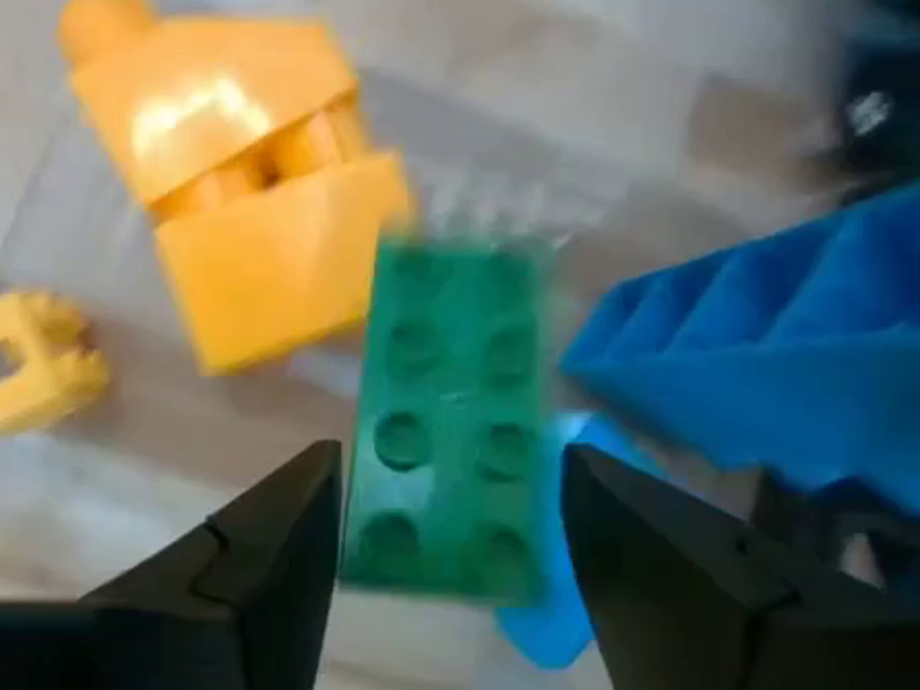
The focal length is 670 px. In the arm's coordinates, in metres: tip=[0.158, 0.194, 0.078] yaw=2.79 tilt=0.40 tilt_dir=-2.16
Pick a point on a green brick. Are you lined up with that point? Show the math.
Green brick: at (441, 412)
Where the gripper would land: (455, 467)
Offset right in the image ≈ -0.005 m
Offset up in the image ≈ 0.010 m
Image right, in the arm's axes = (cos(yaw), sin(yaw)) = (cos(2.79), sin(2.79)) = (-0.939, 0.344)
Image up, in the arm's axes = (-sin(yaw), cos(yaw)) = (-0.344, -0.939)
Move = offset right × image right + offset up × image up = -0.005 × (-0.939, 0.344) + 0.010 × (-0.344, -0.939) = (0.001, -0.011) m
Goal = tip + move = (0.158, 0.194) + (0.001, -0.011) = (0.159, 0.183) m
Length of the move = √(0.001² + (-0.011)²) = 0.011 m
Lined up (within 0.02 m)? 0.011 < 0.02, so yes
